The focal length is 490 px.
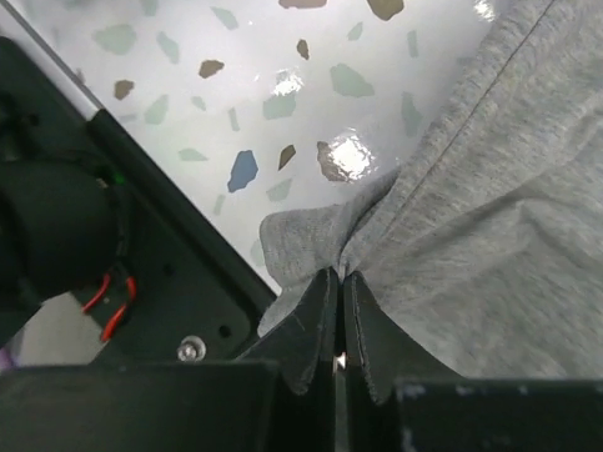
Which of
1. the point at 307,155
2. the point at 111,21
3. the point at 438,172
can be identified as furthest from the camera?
the point at 111,21

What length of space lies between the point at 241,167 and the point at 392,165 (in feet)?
0.23

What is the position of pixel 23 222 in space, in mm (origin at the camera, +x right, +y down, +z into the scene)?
(-105, -1, 194)

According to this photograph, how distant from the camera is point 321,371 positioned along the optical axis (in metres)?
0.08

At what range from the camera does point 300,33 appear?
0.695 ft

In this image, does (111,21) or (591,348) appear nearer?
(591,348)

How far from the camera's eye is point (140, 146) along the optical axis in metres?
0.25

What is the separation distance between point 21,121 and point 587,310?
0.912 ft

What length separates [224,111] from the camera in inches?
9.07

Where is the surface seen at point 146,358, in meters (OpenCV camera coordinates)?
(-0.078, 0.068, 0.257)

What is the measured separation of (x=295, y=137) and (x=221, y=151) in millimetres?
37

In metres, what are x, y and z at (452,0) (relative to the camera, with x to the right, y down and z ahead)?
(0.060, -0.089, 0.189)

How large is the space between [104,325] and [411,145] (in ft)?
0.59

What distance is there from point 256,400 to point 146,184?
0.23m

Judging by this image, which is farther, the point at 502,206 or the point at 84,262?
the point at 84,262

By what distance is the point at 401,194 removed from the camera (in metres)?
0.16

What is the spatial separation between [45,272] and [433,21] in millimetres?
185

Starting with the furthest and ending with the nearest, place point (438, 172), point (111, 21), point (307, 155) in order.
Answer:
point (111, 21) > point (307, 155) > point (438, 172)

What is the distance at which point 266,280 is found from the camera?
23.9cm

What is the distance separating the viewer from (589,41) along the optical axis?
16.8 centimetres

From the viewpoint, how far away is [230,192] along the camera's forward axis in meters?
0.24

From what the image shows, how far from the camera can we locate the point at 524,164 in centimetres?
18.0
